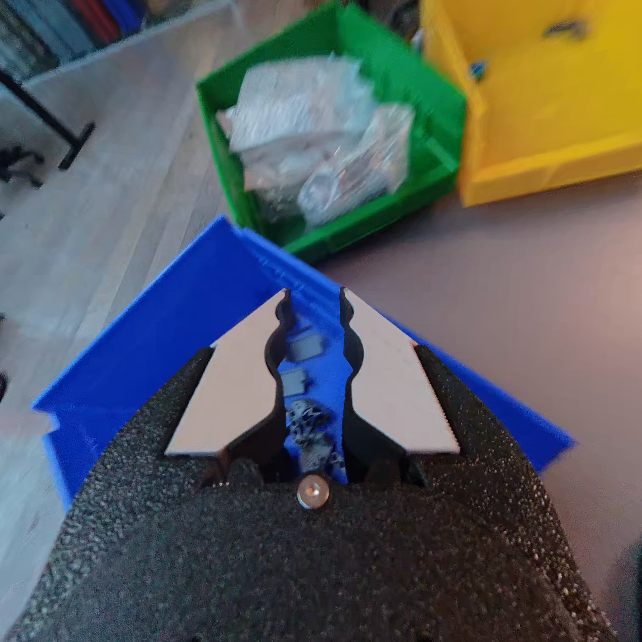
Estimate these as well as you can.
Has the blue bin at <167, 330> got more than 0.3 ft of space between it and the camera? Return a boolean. true
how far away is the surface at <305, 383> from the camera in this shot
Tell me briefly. It's roughly 0.9 ft from the lens.
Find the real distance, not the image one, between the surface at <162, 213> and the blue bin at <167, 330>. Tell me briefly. Just about 5.7 ft.
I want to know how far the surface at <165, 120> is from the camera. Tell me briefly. Estimated at 6.9 ft.
